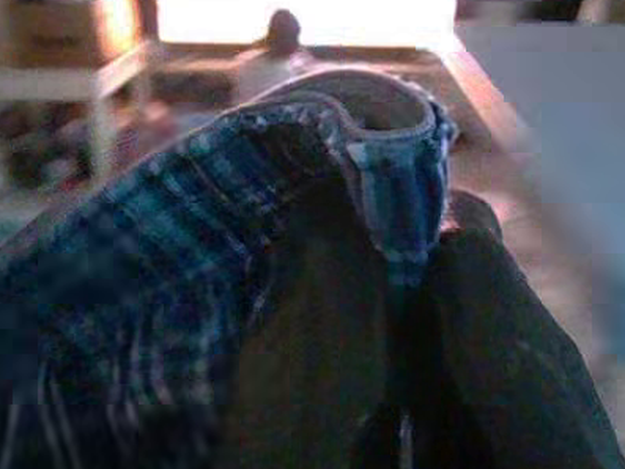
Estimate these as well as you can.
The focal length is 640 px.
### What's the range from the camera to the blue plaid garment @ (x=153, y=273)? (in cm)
9.9

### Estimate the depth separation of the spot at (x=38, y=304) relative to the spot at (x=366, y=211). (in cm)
3.7

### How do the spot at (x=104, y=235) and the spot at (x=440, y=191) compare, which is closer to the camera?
spot at (x=440, y=191)

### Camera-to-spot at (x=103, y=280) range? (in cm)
10.1

